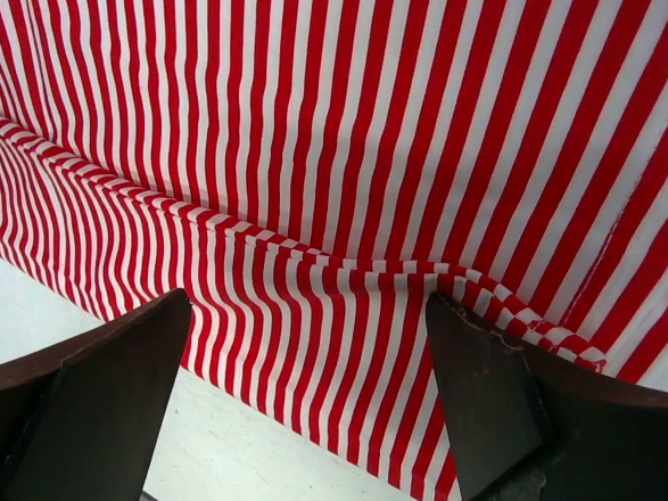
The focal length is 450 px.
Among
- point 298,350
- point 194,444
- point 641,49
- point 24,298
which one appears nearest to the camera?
point 641,49

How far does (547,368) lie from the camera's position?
8.4 cm

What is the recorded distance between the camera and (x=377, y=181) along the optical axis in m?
0.142

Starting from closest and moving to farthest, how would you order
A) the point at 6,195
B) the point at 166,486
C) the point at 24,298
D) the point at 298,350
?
the point at 298,350, the point at 6,195, the point at 24,298, the point at 166,486

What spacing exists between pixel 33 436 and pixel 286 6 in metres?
0.124

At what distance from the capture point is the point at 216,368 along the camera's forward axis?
0.216m

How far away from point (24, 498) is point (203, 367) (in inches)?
5.96

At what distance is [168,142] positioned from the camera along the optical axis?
7.03 inches

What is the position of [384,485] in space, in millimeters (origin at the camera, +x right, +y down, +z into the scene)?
(23, 110, 207)

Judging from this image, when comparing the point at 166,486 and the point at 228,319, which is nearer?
the point at 228,319

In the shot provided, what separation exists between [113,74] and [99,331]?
0.395 ft

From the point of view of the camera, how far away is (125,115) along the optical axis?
0.183 m

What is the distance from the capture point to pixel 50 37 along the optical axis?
182mm

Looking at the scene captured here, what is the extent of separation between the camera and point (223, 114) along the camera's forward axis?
15.9 cm

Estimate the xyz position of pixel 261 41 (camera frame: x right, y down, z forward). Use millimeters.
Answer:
(-23, -66, 140)

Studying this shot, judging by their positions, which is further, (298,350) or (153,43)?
(298,350)

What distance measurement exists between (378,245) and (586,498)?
0.099m

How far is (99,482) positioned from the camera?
3.54 inches

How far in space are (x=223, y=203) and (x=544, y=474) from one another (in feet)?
0.476

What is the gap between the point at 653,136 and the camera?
10.4cm

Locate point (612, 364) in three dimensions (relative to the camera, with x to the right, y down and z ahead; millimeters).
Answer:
(82, 34, 130)

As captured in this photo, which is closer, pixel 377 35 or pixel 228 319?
pixel 377 35
